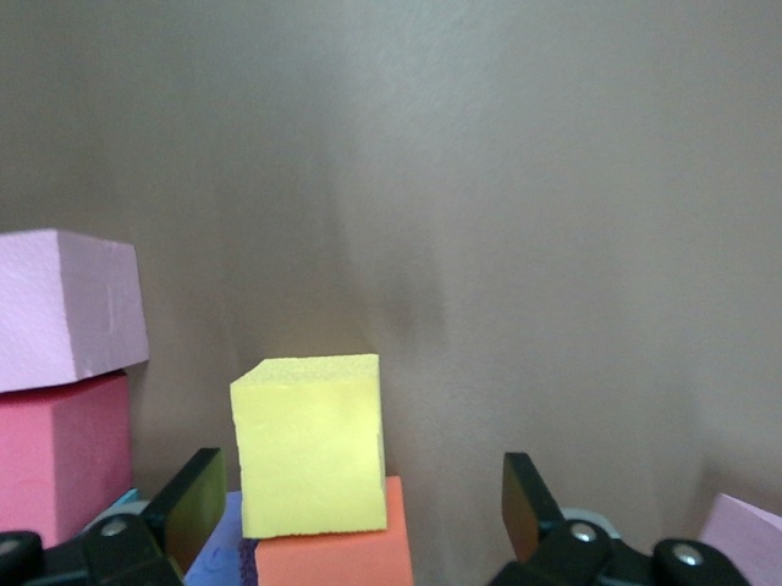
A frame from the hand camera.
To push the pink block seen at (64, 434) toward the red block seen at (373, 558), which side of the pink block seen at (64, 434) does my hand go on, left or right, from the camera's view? left
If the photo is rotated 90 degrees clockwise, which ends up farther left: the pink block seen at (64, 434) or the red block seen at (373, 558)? the red block
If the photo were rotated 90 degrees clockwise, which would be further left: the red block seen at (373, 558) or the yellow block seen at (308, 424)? the red block
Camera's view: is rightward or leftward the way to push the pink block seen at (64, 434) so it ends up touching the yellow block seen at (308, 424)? rightward
